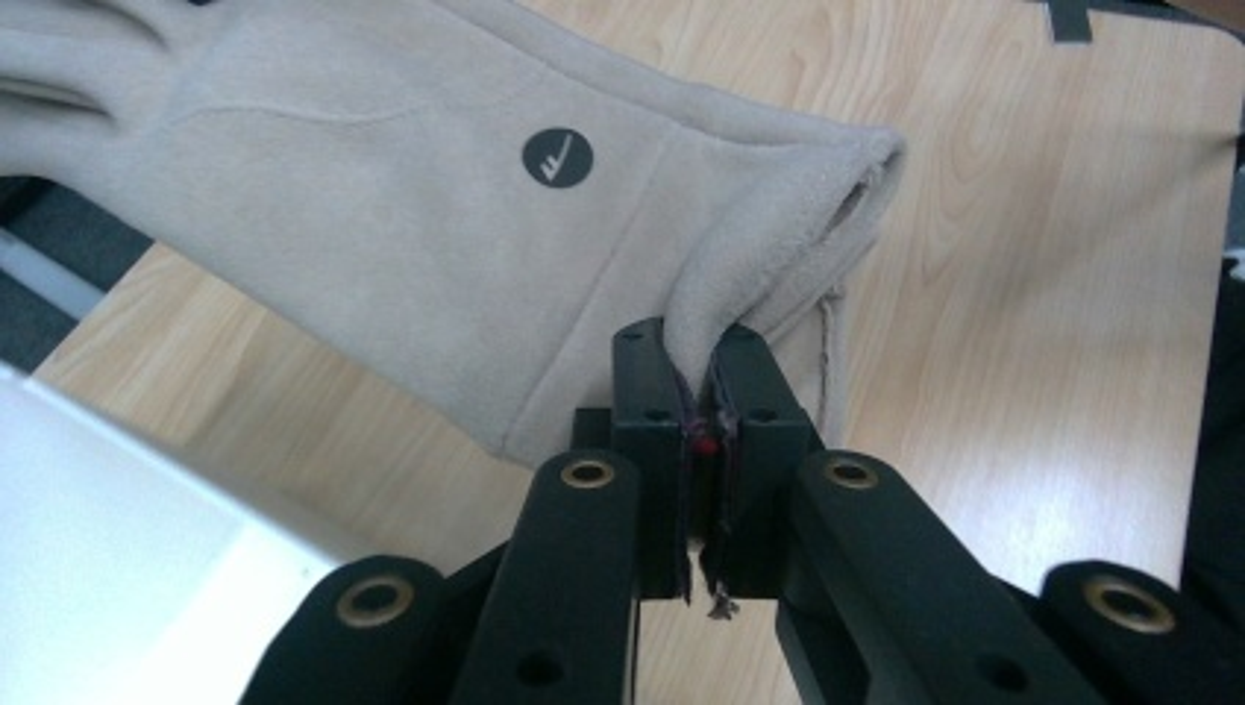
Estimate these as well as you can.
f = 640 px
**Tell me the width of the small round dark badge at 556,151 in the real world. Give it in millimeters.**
Around 17 mm

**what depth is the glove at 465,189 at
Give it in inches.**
Around 6.4 in

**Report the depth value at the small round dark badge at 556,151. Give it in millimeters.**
Around 165 mm

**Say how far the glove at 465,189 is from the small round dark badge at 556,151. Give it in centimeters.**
Around 2.5 cm

